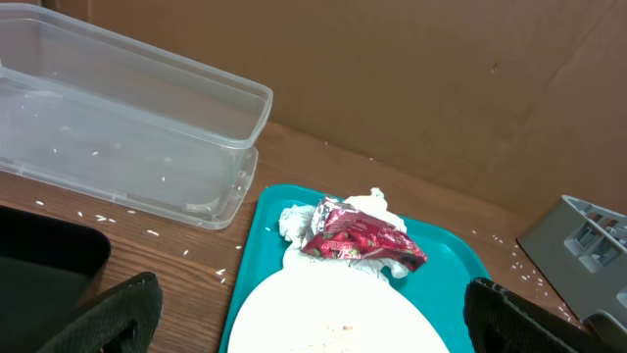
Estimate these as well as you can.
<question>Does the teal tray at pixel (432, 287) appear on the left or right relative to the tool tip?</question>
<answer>Looks like right.</answer>
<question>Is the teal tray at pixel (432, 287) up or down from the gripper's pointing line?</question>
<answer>Move down.</answer>
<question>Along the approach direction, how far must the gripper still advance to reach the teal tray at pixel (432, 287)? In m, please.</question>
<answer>I'd say 0.201 metres.</answer>
